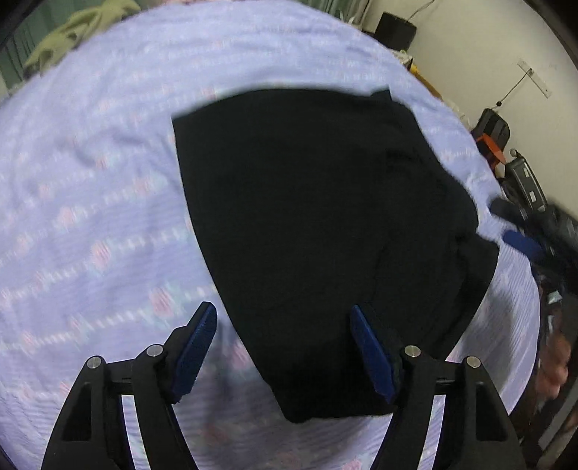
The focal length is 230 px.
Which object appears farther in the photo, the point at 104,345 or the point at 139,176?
the point at 139,176

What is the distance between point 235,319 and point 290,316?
34 mm

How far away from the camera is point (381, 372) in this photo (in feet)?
0.23

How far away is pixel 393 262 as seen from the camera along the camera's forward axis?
0.528 feet

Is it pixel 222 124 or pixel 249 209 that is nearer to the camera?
pixel 249 209

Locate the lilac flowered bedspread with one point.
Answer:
[85,201]

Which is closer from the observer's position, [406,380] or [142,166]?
[406,380]

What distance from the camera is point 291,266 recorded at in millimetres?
146

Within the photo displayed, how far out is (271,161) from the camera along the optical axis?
177mm

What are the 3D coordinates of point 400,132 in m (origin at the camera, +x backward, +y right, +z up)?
(-0.221, 0.127, 0.118)

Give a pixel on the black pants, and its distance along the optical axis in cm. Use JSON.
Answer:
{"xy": [316, 224], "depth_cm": 16.3}

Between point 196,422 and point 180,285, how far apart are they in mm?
99

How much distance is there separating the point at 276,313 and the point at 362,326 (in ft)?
0.17

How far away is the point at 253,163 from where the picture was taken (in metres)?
0.17

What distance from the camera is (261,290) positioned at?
5.41 inches

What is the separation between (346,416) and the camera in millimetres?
120

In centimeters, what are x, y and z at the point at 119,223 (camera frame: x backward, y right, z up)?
(-14.7, -13.5, 1.1)

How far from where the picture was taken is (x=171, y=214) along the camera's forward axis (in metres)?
0.16

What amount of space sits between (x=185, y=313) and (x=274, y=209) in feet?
0.31
